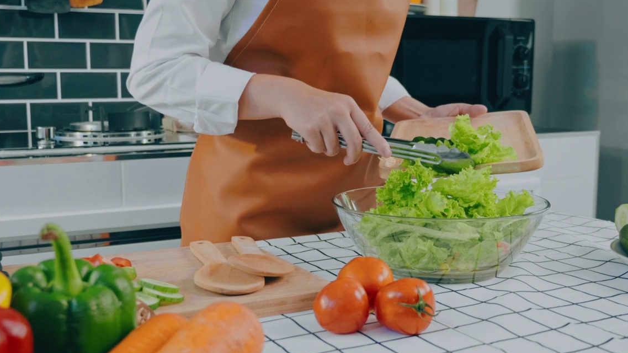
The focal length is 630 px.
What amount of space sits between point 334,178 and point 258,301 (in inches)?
20.0

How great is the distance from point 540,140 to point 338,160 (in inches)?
52.7

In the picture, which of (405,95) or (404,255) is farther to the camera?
(405,95)

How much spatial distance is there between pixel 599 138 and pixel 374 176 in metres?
1.53

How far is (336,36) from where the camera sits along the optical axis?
1.18m

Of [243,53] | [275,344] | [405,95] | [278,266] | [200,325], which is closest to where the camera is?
[200,325]

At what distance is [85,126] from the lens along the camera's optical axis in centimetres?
199

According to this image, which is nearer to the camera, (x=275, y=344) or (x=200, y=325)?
(x=200, y=325)

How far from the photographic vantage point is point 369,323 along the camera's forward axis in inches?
28.7

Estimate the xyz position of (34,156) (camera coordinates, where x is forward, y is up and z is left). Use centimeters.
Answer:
(171, 5, 76)

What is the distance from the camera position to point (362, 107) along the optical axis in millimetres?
1268

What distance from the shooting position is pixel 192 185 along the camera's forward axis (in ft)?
4.33

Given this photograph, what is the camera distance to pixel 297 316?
2.51ft

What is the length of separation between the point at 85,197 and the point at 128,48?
743 mm

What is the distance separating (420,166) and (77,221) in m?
1.13

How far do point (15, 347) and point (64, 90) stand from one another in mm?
1924

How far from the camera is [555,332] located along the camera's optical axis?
0.69 meters

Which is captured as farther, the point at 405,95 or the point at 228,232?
the point at 405,95

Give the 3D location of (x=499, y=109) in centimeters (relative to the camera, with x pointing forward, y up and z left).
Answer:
(239, 25, -70)

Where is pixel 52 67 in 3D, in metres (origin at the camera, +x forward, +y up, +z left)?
(2.17, 0.38, 0.90)

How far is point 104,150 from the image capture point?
1773mm

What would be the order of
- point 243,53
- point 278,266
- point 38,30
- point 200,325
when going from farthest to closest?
point 38,30
point 243,53
point 278,266
point 200,325

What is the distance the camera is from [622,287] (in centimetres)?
87
